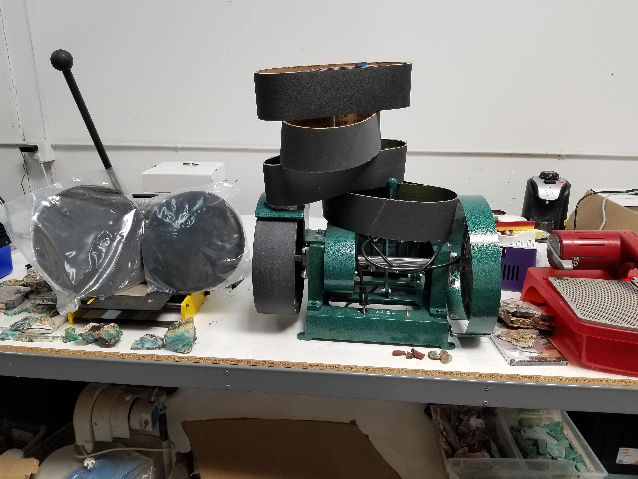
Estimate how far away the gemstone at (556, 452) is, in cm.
145.3
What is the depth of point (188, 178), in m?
1.795
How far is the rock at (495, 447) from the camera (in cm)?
147.0
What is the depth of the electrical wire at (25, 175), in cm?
236.7
